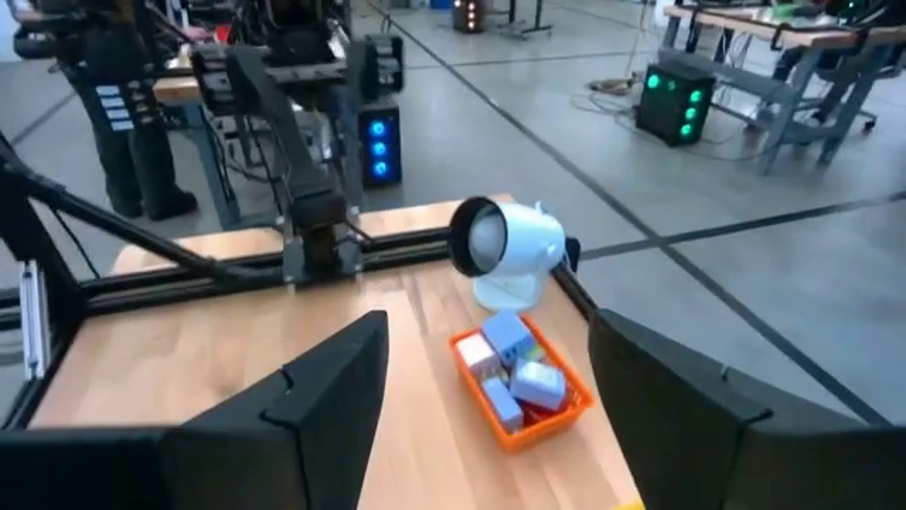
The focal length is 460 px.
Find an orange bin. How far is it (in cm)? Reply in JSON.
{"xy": [514, 441], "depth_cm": 48.0}
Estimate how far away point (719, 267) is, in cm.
219.9
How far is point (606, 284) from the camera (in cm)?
207.9
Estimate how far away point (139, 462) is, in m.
0.035
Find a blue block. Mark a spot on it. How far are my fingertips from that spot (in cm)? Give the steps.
Where the fingertips would meet: at (495, 331), depth ~ 10.9 cm
Blue block: at (504, 330), depth ~ 55.0 cm
Forward = object depth - fingertip depth = 55.0 - 10.9 = 44.1 cm
Right of the fingertips ~ 5.4 cm
Down from the fingertips ~ 7.5 cm
Straight-line distance = sqrt(forward**2 + right**2 + down**2) = sqrt(44.1**2 + 5.4**2 + 7.5**2) = 45.1 cm
